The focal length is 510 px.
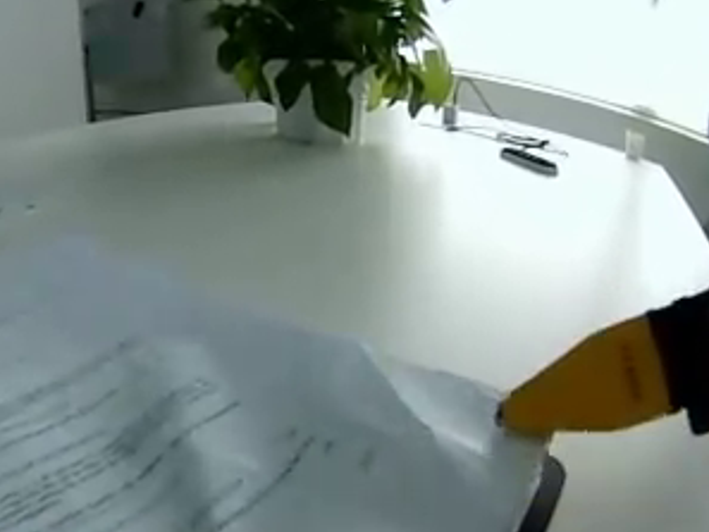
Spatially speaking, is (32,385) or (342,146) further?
(342,146)

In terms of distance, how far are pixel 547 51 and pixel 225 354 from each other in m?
2.257

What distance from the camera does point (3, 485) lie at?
11.3cm

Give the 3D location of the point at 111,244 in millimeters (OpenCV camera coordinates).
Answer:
(-169, -19, 324)

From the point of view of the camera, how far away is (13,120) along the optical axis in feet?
7.195

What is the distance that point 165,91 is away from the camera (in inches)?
116.68

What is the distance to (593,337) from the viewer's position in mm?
120

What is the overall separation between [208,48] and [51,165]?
249.7 centimetres

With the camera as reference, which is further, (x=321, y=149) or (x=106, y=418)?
(x=321, y=149)

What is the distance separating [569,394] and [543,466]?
0.211 feet

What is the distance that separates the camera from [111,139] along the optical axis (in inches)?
29.48

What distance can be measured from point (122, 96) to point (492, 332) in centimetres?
352.3

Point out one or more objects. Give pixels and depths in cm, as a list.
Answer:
- printed page [84,440]: 13.9 cm

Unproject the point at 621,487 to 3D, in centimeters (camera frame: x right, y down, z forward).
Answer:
(11.3, 7.9, 16.6)

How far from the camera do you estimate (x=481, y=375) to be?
8.83 inches

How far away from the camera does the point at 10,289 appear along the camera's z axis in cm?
23.2

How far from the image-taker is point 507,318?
28.1cm

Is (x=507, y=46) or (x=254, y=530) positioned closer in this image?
(x=254, y=530)
